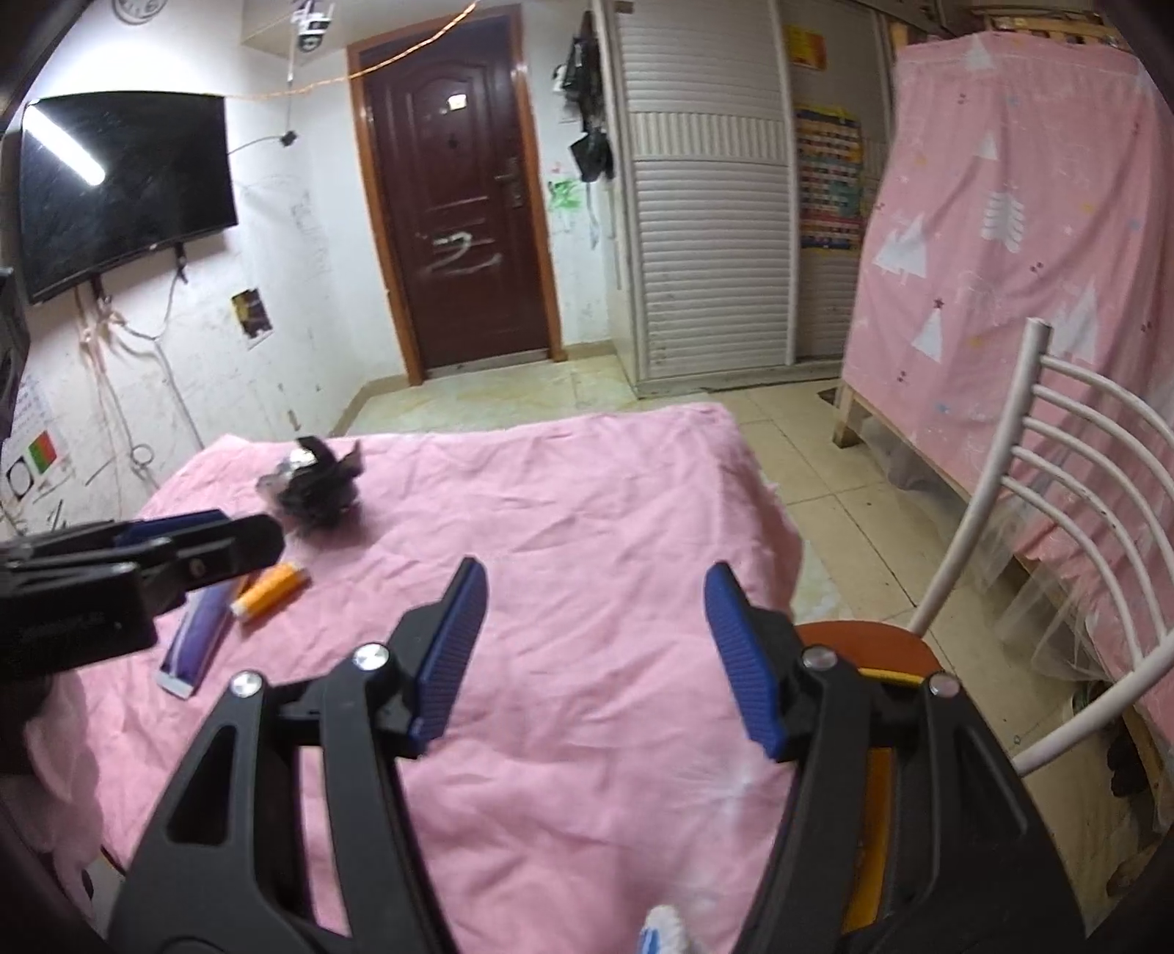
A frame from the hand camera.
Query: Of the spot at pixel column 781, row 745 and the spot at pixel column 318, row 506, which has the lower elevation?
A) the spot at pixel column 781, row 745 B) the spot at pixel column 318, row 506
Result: B
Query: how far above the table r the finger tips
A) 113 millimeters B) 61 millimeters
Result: B
